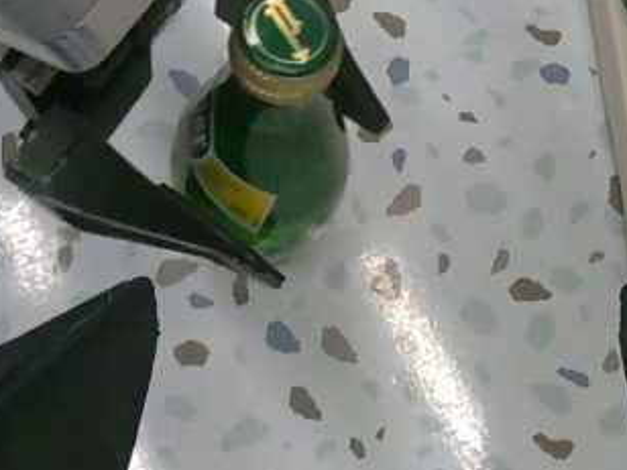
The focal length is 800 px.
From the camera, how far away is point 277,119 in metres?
0.24

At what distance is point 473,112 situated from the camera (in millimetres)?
401

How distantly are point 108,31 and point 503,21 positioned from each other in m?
0.30

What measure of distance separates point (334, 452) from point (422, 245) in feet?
0.35

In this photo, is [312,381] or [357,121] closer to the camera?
[357,121]

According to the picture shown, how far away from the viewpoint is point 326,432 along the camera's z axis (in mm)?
375

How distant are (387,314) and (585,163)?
0.416ft

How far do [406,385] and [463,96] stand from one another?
0.483 ft

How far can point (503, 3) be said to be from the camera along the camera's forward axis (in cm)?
41.2

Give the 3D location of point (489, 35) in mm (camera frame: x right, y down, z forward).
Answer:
(92, -104, 408)

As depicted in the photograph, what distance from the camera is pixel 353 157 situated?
397 mm

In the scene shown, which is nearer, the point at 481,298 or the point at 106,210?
the point at 106,210

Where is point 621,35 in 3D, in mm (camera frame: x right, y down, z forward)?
(152, -98, 378)

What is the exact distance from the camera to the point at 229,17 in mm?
301

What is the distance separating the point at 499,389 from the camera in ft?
1.24

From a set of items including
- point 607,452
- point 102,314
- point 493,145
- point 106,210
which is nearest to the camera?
point 102,314

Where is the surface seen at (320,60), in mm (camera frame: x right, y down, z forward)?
(2, -44, 200)

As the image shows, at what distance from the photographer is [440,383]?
37.8cm

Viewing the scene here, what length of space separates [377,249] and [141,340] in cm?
25.2

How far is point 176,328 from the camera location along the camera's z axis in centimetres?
38.4

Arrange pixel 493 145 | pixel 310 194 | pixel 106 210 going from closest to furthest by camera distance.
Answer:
1. pixel 106 210
2. pixel 310 194
3. pixel 493 145

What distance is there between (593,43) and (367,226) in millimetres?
156
